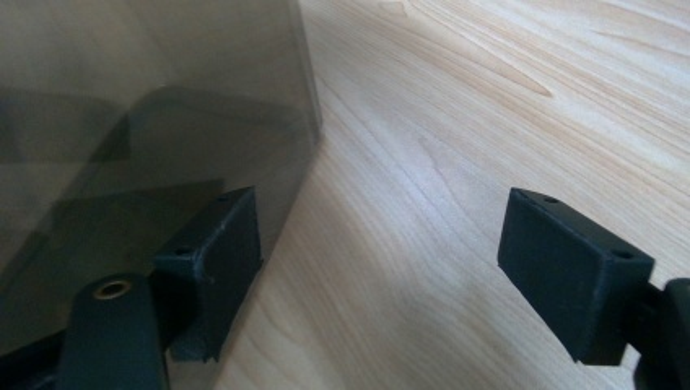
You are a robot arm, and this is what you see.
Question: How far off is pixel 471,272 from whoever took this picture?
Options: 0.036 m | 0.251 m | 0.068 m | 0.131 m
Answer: 0.131 m

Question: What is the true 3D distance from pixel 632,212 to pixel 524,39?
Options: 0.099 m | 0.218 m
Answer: 0.099 m

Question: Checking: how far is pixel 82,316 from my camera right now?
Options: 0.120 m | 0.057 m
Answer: 0.057 m

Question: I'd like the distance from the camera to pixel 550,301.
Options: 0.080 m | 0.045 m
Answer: 0.080 m

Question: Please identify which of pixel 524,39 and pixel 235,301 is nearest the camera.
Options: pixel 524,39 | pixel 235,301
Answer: pixel 235,301

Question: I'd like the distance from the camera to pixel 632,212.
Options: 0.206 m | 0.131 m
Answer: 0.131 m

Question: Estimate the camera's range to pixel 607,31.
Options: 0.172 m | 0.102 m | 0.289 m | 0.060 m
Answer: 0.172 m

